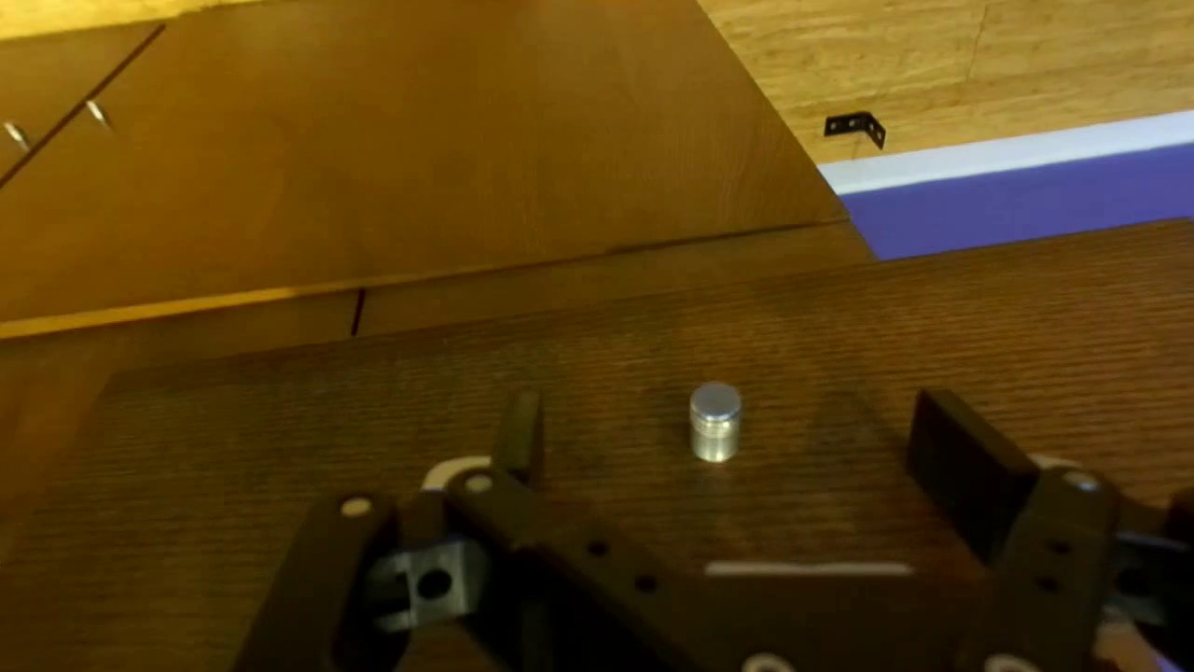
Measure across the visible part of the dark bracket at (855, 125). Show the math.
Physical size ≈ 11.5 cm
Endpoints: (826, 119), (886, 133)
Size in pixels = √((886 - 826)² + (133 - 119)²) = 62 px
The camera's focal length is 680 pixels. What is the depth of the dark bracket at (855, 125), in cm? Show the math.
Distance = focal length × physical size / size in pixels = 680 × 11.5 / 62 = 126.1 cm
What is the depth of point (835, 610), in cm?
8.9
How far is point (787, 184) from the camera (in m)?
0.553
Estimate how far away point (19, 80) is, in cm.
86.4
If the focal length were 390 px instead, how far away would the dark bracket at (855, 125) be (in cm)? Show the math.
Distance = focal length × physical size / size in pixels = 390 × 11.5 / 62 = 72.3 cm
